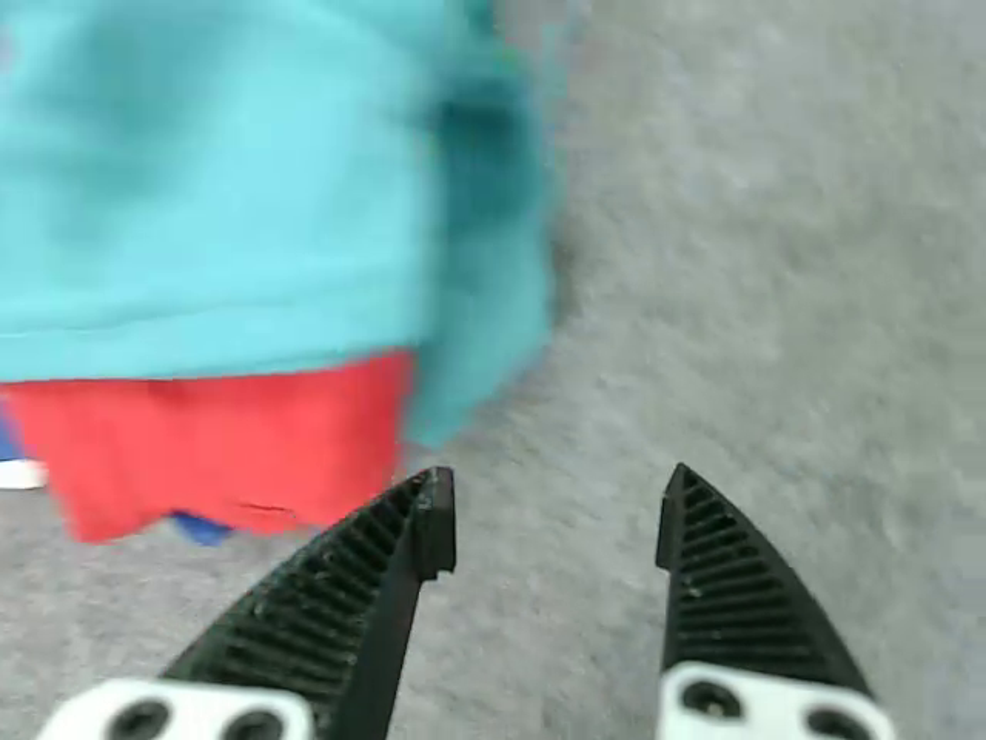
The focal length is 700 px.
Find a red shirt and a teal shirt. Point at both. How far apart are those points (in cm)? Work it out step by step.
Red shirt: at (216, 438), depth ~ 15.6 cm
Teal shirt: at (231, 170), depth ~ 12.5 cm
Gap in the image plane ~ 5.3 cm
Depth gap = 15.6 - 12.5 = 3.1 cm
Total distance = sqrt(gap in the image plane**2 + depth gap**2) = sqrt(5.3**2 + 3.1**2) = 6.1 cm
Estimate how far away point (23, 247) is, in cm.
12.4
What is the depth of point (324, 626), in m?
0.089
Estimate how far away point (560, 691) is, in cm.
26.6
